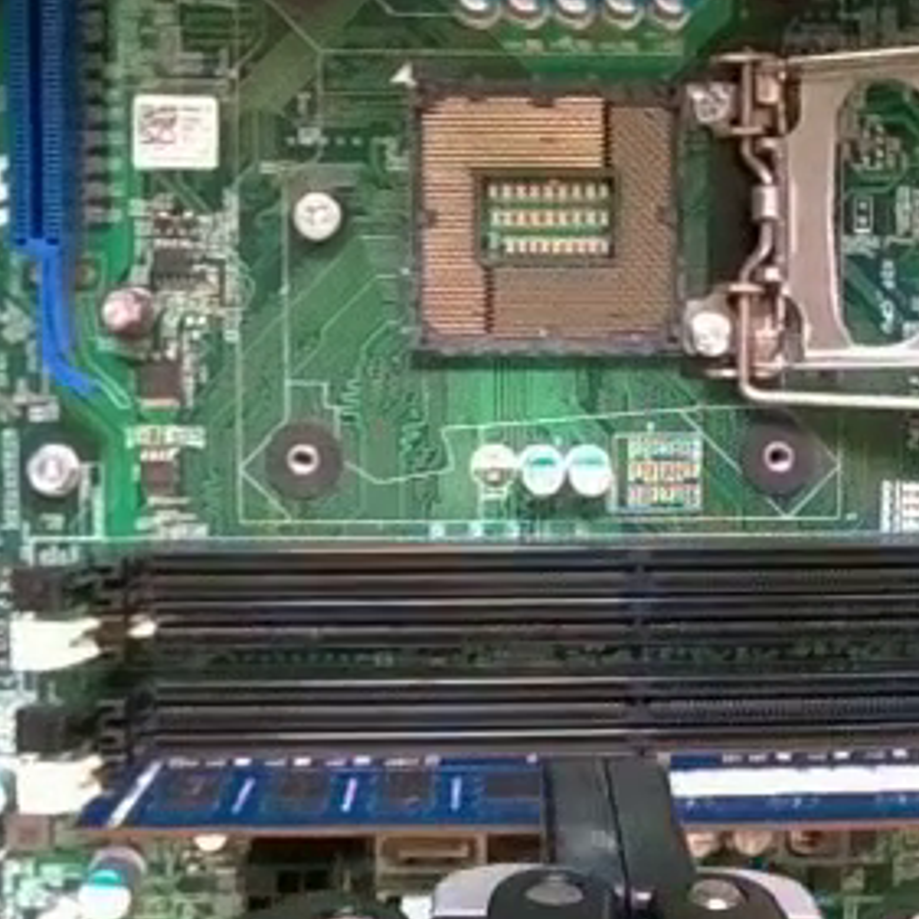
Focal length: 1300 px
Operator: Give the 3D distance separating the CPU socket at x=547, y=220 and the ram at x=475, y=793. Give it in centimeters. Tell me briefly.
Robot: Looks like 8.7cm.
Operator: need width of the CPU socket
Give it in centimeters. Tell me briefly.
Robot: Maybe 4.0cm.
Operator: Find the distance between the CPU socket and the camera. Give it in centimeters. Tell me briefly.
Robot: 20.2cm from the camera.
